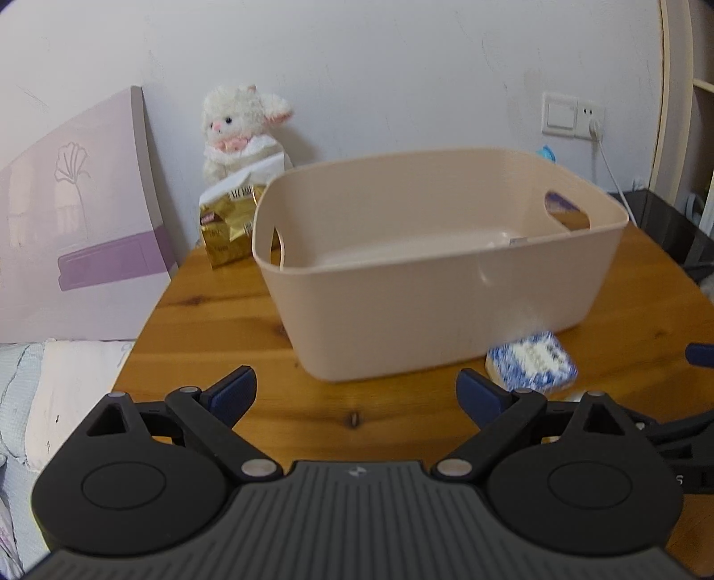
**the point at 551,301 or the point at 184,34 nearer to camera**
the point at 551,301

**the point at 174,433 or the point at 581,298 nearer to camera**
the point at 174,433

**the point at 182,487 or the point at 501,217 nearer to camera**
the point at 182,487

